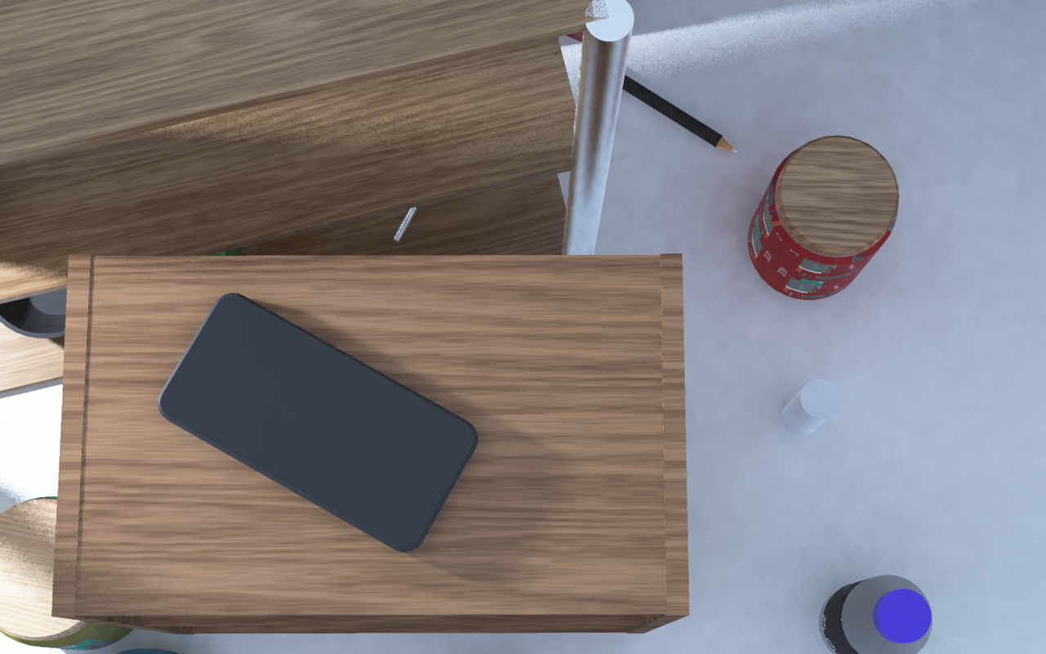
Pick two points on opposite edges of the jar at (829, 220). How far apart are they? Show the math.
True span ≈ 7.5 cm
Opposite edges: (767, 189), (880, 246)
Apparent span = √((880 - 767)² + (246 - 189)²) = 127 px
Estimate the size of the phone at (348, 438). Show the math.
True span ≈ 14.1 cm
Opposite edges: (188, 347), (448, 495)
Apparent span = √((448 - 188)² + (495 - 347)²) = 299 px
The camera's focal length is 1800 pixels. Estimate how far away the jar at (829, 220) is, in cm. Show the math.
Distance from the camera = focal length × true span / apparent span = 1800 × 7.5 / 127 = 106.3 cm
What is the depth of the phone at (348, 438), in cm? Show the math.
Distance from the camera = focal length × true span / apparent span = 1800 × 14.1 / 299 = 84.9 cm
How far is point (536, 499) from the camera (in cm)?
84.3
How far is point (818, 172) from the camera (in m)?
1.068
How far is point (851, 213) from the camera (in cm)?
106.3
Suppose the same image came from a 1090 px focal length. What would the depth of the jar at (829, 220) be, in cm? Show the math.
Distance from the camera = focal length × true span / apparent span = 1090 × 7.5 / 127 = 64.4 cm
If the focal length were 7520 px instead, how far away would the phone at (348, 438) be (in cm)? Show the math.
Distance from the camera = focal length × true span / apparent span = 7520 × 14.1 / 299 = 354.6 cm
